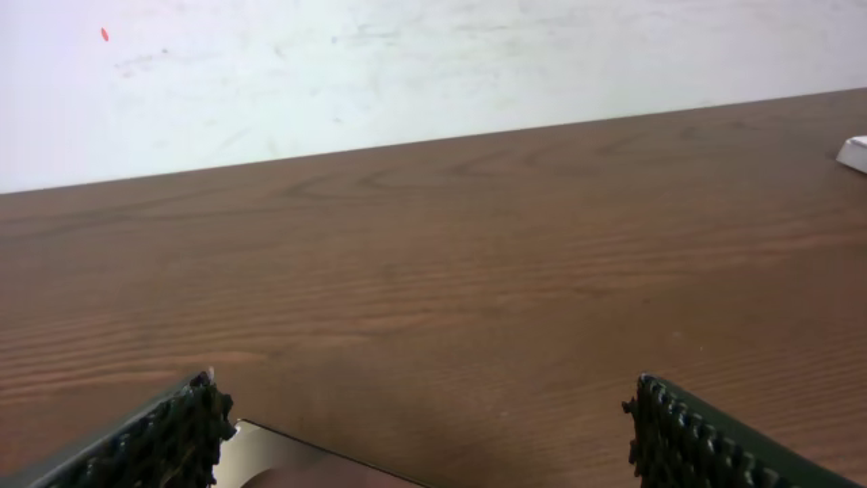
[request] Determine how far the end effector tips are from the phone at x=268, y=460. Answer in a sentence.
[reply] The distance separating the phone at x=268, y=460 from the fingertips is 7.5 inches.
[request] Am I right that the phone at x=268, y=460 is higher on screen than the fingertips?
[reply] No.
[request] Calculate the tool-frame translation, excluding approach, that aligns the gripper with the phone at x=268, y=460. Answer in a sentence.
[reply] Move the gripper 3.6 inches to the left and 5.5 inches down.
